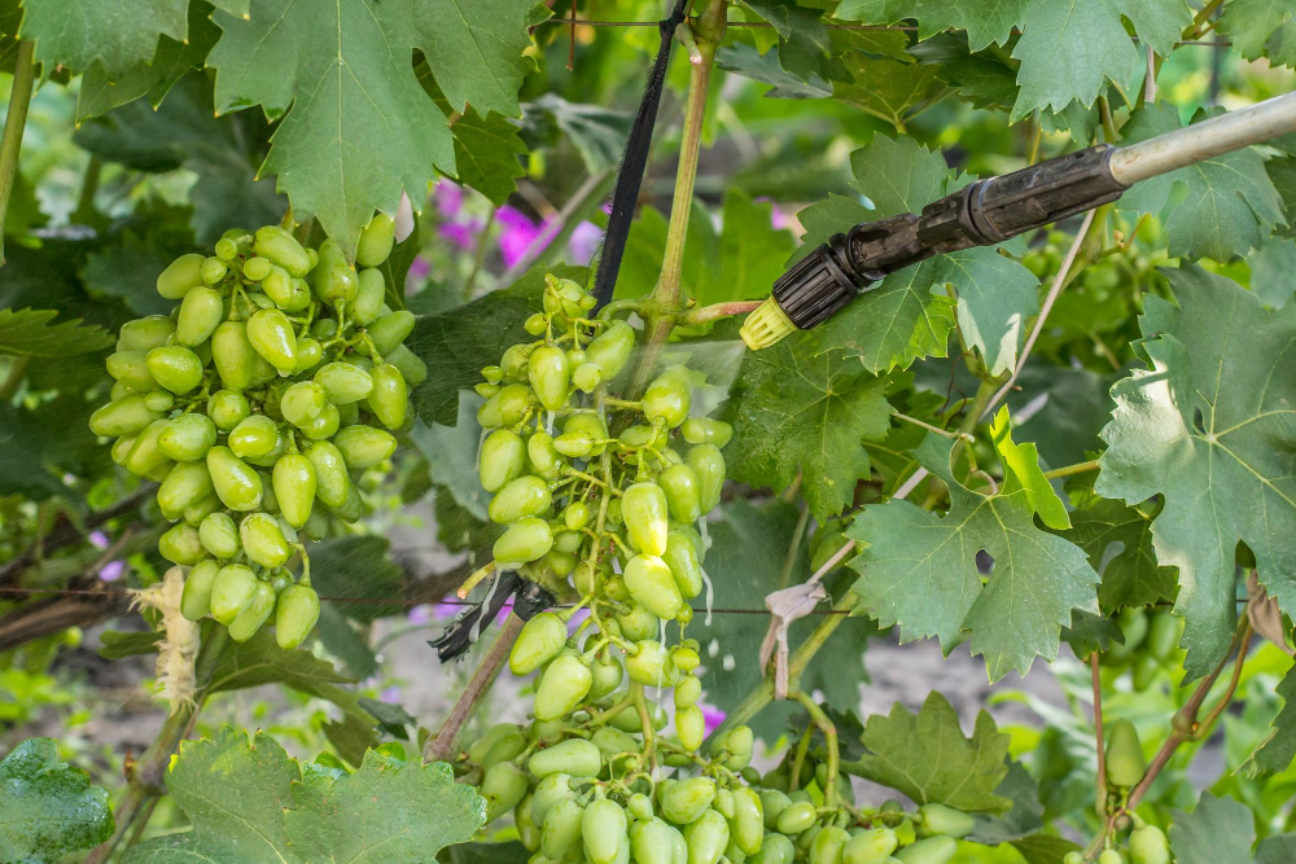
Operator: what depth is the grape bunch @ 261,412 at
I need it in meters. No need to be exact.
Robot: 0.70
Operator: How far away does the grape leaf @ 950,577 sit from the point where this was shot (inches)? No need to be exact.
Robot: 30
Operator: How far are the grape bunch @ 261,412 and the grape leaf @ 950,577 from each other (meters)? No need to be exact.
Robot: 0.36
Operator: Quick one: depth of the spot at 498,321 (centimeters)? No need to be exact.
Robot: 81
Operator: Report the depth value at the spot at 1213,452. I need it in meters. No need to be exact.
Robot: 0.79
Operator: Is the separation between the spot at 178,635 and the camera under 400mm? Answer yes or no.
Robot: no
